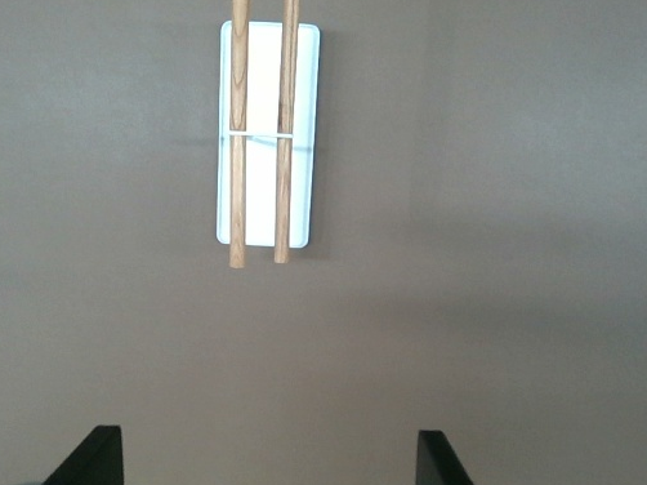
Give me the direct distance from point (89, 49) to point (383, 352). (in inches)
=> About 18.9 in.
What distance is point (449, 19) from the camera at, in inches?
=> Looks like 21.7 in.
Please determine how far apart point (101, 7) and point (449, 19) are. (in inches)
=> They're about 14.7 in apart.
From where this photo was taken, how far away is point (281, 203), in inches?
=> That's 18.7 in.
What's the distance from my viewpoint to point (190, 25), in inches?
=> Maybe 21.4 in.
